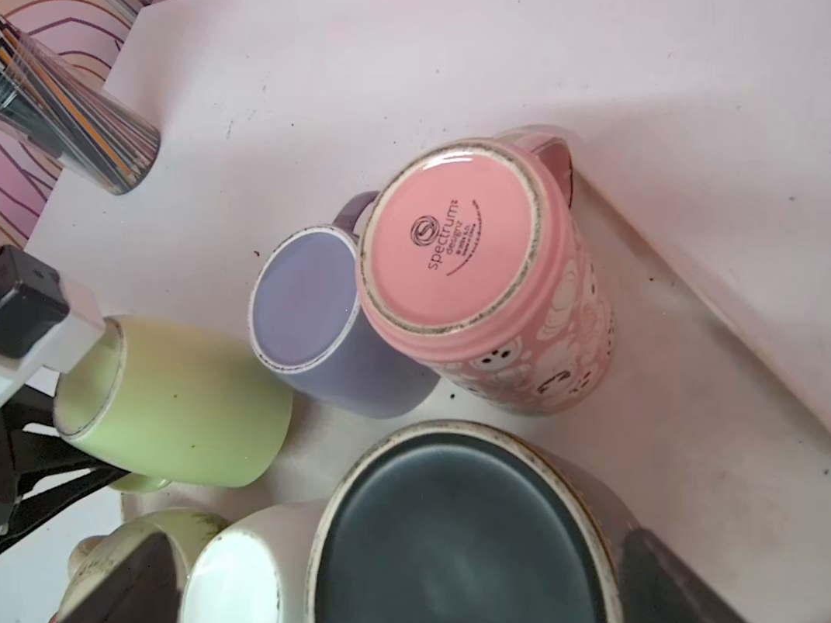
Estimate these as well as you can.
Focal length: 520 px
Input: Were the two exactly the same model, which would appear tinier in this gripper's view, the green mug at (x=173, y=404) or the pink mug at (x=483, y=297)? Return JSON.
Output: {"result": "the green mug"}
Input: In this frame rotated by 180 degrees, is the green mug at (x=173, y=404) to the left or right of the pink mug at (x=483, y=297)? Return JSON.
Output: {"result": "right"}
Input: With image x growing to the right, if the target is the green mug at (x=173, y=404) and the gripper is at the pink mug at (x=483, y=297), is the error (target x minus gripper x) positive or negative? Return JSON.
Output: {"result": "negative"}
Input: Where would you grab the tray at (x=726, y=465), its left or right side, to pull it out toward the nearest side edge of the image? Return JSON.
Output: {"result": "right"}
